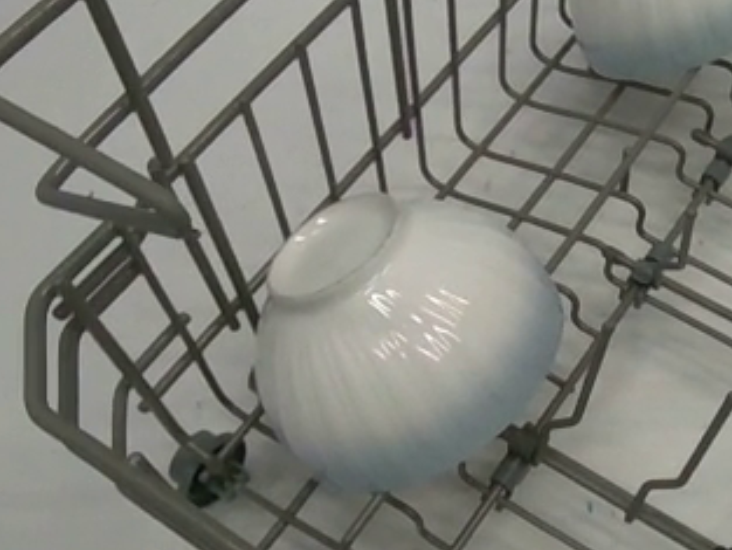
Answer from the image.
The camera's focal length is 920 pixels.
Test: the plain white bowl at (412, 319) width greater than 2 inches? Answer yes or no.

yes

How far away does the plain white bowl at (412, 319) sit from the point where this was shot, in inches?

11.8

